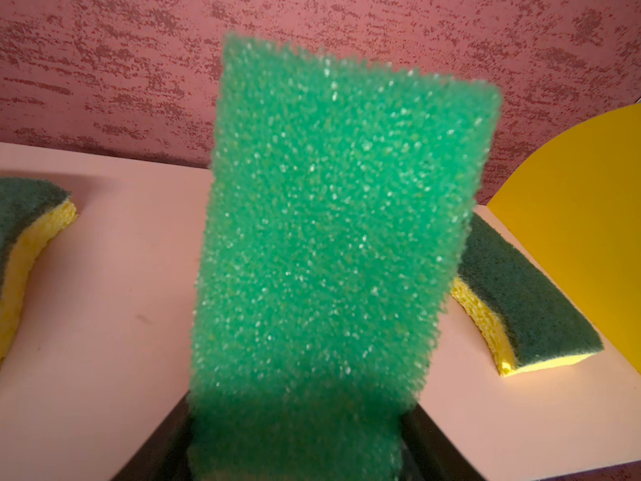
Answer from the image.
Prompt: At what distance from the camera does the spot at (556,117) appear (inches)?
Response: Maybe 17.9in.

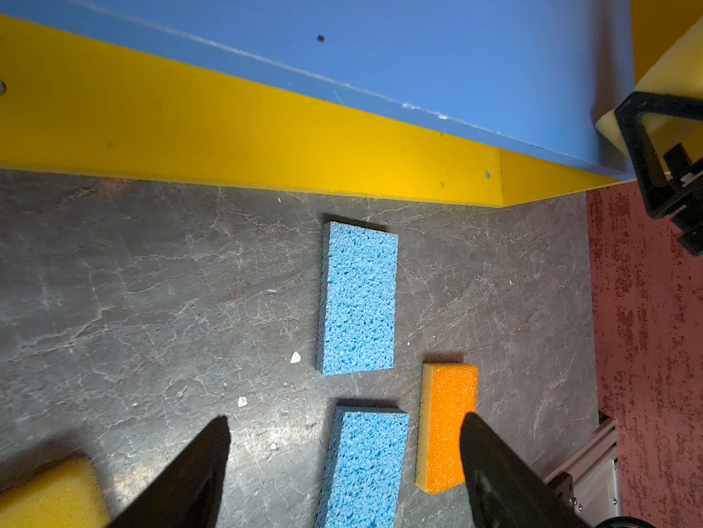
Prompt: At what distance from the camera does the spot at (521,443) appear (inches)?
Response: Maybe 16.6in.

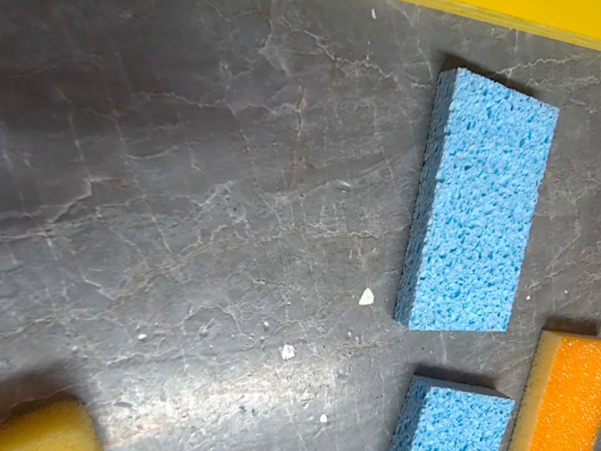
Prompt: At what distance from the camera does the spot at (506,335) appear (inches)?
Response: Maybe 10.8in.

